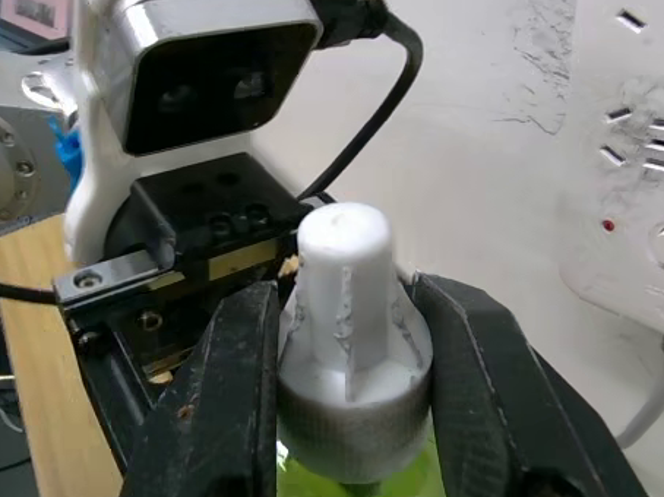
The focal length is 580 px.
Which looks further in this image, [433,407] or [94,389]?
[94,389]

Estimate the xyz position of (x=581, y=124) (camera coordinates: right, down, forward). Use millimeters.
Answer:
(75, -38, 176)

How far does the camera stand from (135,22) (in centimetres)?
9.6

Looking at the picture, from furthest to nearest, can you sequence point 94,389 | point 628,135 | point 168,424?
1. point 628,135
2. point 94,389
3. point 168,424

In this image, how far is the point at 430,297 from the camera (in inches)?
3.72

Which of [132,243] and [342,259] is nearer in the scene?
[342,259]

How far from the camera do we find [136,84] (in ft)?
0.338

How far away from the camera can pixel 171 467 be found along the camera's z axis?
0.198ft

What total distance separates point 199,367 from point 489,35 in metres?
0.272

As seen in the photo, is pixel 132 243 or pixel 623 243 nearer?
pixel 132 243

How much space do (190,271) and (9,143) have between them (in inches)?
3.74

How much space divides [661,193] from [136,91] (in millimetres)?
148

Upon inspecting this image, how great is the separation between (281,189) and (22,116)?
9.4 cm

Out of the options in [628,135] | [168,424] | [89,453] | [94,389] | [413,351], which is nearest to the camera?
[168,424]

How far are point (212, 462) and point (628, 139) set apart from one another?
155 millimetres

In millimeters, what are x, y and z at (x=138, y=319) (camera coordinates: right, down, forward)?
(-48, 18, 139)

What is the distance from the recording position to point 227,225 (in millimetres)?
141

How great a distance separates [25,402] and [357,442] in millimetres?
410

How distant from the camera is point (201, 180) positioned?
0.148 meters

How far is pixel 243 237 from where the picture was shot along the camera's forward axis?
14.0 centimetres

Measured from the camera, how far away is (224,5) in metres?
0.104

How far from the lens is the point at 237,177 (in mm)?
153

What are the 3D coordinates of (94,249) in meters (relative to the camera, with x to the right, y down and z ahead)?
(-0.065, 0.000, 0.152)
